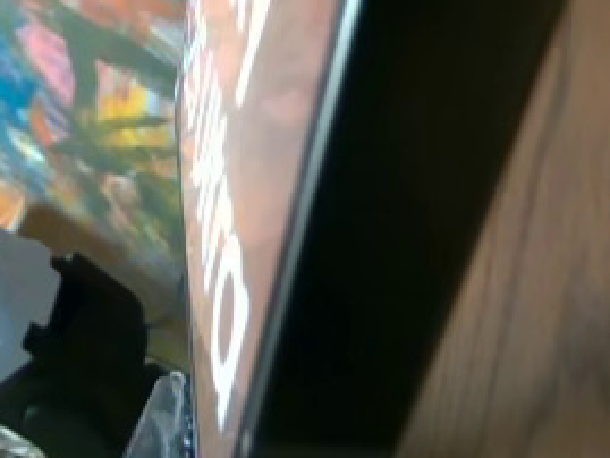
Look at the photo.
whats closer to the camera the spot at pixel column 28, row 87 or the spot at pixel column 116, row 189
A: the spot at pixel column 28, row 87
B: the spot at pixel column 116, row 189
A
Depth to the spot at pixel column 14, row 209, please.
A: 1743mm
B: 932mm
A
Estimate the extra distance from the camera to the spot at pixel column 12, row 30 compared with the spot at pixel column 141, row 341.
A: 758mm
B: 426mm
A
